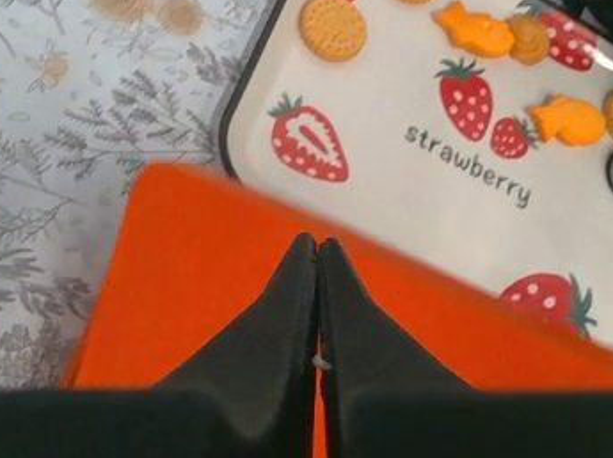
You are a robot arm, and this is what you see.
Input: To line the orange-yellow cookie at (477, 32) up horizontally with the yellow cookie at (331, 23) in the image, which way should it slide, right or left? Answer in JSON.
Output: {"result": "left"}
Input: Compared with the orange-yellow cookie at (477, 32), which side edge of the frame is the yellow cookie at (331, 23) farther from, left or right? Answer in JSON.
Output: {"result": "right"}
